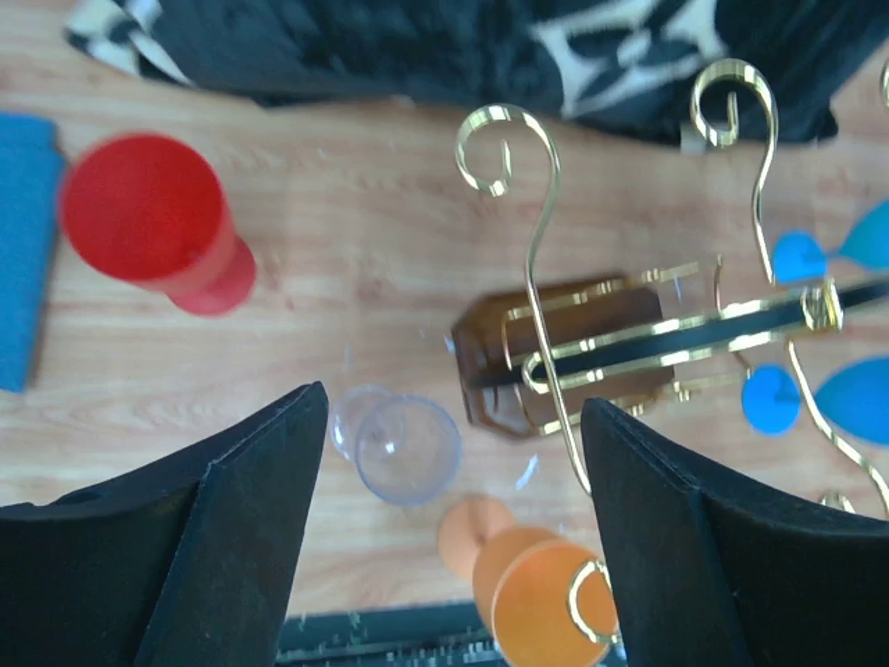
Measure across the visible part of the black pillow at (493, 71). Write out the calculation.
Actual span ≈ 57.6 cm
Edge pixels: (129, 71), (853, 71)
Span in pixels = 853 - 129 = 724 px
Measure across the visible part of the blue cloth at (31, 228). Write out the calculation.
Actual span ≈ 18.8 cm
Edge pixels: (31, 117), (31, 360)
Span in pixels = 360 - 117 = 243 px
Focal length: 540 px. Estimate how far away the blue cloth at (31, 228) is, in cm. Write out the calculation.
Distance from the camera = focal length * actual span / span in pixels = 540 * 18.8 / 243 = 41.8 cm
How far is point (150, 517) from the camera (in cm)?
6.8
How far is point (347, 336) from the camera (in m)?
0.473
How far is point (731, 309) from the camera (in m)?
0.240
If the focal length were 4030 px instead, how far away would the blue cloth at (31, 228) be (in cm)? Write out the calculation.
Distance from the camera = focal length * actual span / span in pixels = 4030 * 18.8 / 243 = 311.8 cm
